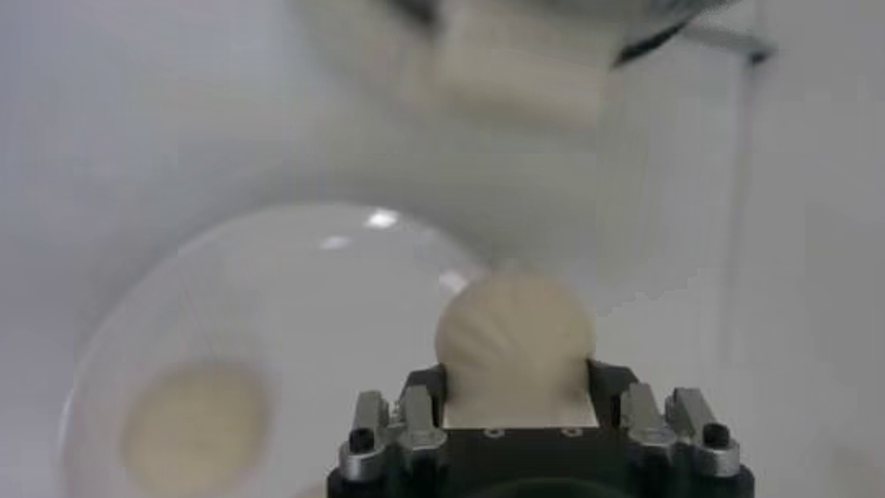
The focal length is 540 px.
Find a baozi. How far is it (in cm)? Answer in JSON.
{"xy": [513, 342], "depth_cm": 21.8}
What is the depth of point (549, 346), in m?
0.220
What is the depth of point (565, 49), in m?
0.238
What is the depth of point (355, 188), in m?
0.397
